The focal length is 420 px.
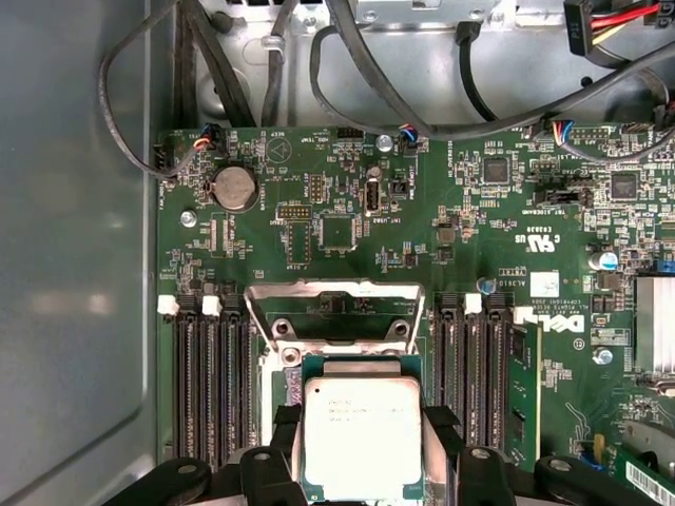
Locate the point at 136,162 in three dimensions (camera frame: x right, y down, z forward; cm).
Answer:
(-8.5, -4.0, 17.5)

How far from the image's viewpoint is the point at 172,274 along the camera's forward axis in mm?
204

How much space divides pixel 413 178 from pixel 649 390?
0.476 ft

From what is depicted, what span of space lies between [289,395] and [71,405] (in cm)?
8.8

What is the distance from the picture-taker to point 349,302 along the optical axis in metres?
0.198

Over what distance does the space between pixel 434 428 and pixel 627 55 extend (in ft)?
0.658

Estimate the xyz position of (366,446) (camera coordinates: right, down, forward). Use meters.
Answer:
(0.010, 0.065, 0.144)

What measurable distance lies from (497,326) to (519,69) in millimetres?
128

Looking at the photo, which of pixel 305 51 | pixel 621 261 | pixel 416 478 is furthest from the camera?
pixel 305 51

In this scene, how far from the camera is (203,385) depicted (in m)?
0.199

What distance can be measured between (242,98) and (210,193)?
5.5cm

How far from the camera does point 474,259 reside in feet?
0.638

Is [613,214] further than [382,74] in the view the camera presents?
Yes

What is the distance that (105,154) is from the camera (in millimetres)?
169

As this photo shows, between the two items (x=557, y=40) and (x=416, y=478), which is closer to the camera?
(x=416, y=478)

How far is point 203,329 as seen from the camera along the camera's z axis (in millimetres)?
198

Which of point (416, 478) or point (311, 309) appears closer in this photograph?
point (416, 478)

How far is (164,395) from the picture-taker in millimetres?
202

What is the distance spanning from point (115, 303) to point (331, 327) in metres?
0.095

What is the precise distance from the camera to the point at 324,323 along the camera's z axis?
0.652 feet

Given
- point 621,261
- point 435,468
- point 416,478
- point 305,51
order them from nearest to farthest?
point 435,468 < point 416,478 < point 621,261 < point 305,51

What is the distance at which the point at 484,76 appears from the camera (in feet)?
0.681

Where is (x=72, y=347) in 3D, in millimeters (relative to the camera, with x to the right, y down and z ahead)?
(-96, 32, 149)
